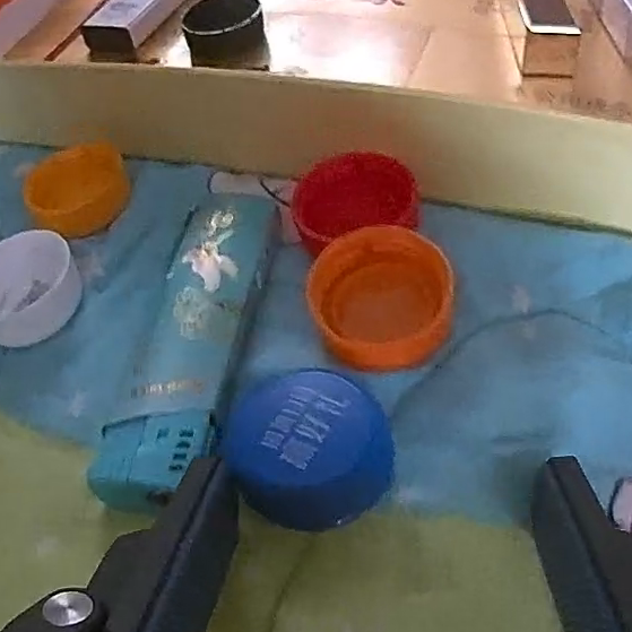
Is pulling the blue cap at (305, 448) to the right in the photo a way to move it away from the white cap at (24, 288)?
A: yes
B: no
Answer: A
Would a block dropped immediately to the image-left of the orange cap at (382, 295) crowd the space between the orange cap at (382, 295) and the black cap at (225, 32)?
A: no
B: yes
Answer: B
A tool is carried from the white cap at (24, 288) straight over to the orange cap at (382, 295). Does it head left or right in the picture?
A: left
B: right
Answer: B
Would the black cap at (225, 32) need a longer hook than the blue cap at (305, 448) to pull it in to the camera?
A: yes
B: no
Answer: A
